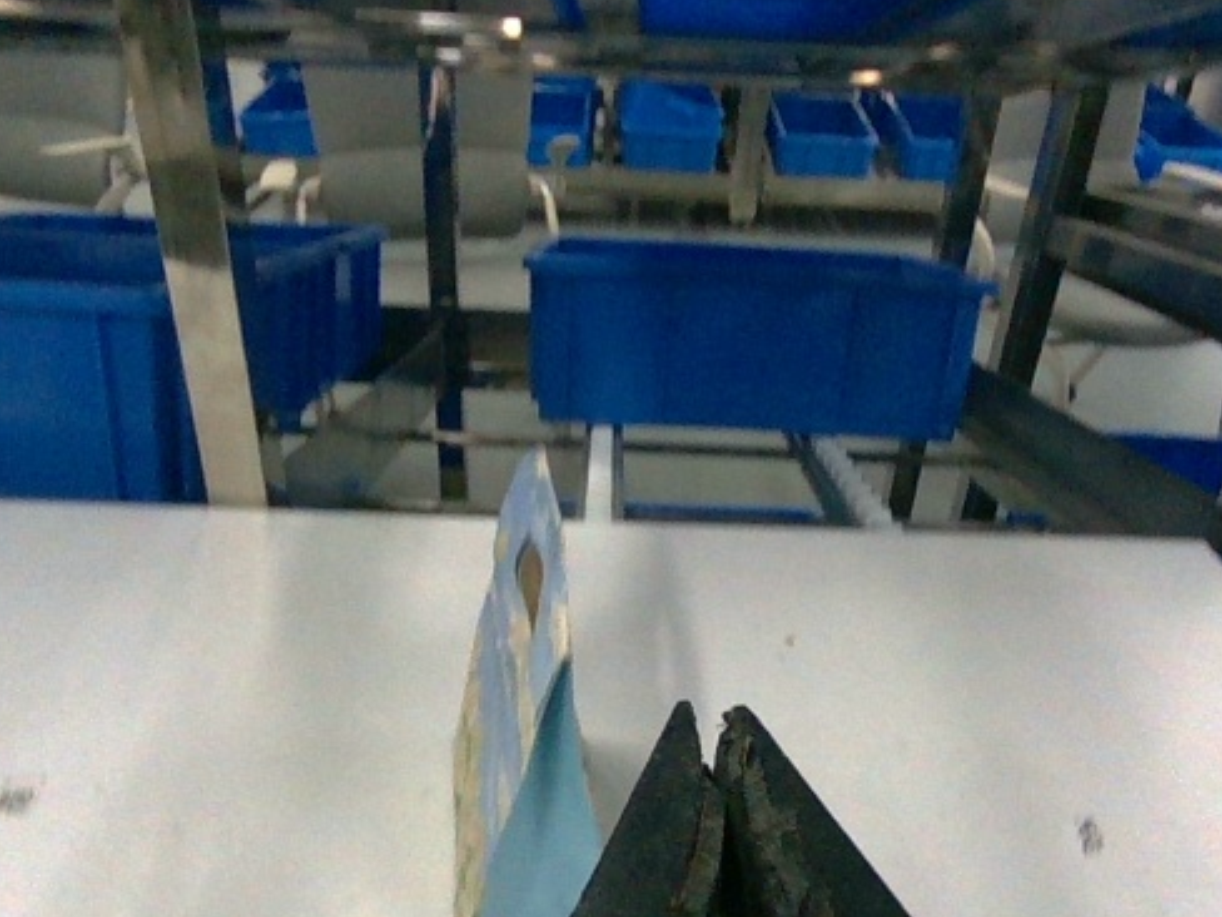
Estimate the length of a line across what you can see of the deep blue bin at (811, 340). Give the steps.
True size ≈ 43.6 cm
Opposite edges: (531, 326), (969, 348)
Apparent size = √((969 − 531)² + (348 − 326)²) = 439 px
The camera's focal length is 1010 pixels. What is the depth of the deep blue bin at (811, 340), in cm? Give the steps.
Distance from the camera = focal length × true size ÷ apparent size = 1010 × 43.6 ÷ 439 = 100.3 cm
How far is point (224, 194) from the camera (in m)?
0.535
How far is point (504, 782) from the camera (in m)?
0.331
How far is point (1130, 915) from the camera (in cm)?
40.3
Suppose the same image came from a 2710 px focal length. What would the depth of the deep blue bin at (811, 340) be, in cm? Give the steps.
Distance from the camera = focal length × true size ÷ apparent size = 2710 × 43.6 ÷ 439 = 269.1 cm
